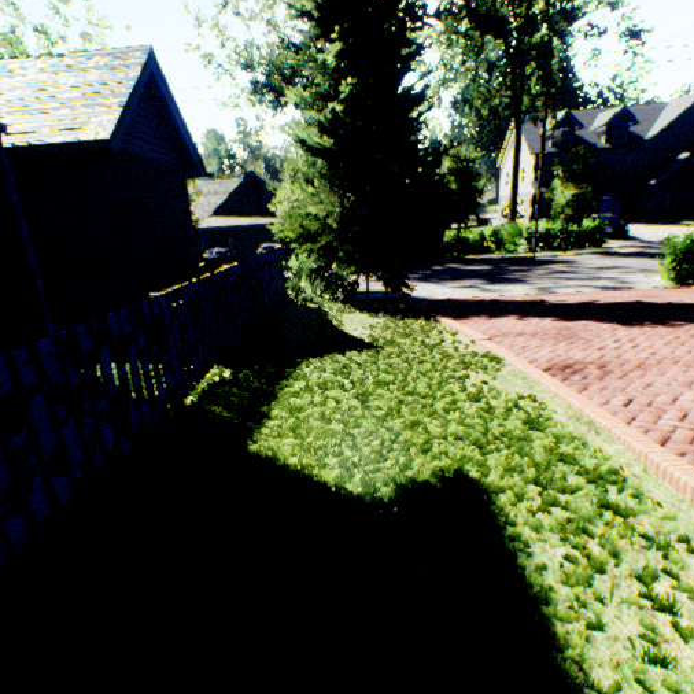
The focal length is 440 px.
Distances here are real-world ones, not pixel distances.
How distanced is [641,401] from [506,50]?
34.2 meters

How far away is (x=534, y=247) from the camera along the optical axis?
29707mm

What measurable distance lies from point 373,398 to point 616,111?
5100 cm

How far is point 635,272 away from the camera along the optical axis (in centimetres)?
2126

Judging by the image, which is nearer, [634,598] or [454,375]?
[634,598]

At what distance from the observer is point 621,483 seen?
3.23m

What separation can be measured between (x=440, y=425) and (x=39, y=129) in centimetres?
941

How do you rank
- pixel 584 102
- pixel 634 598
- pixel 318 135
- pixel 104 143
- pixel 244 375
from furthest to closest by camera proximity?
pixel 584 102, pixel 318 135, pixel 104 143, pixel 244 375, pixel 634 598

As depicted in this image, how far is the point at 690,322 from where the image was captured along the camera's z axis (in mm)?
8696

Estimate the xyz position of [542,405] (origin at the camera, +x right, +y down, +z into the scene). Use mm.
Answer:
(2096, 643, 4788)

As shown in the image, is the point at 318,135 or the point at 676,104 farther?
the point at 676,104

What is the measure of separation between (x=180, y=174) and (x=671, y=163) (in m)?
47.4

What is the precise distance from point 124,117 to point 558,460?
9.62 meters

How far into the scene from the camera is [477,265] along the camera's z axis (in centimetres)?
2757

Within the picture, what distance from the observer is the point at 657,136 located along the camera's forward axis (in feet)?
145

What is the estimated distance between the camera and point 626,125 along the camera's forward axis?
44.6 metres

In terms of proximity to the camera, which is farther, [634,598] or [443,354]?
[443,354]

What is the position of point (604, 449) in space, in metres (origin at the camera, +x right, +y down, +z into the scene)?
(2.26, 0.91, 3.92)

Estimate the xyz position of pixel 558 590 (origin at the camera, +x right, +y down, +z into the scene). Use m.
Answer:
(1.08, 1.25, 2.24)

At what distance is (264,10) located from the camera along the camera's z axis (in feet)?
83.5

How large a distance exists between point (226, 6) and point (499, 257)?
72.0 ft

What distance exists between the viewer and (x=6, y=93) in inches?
368

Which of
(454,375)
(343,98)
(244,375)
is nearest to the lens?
(454,375)
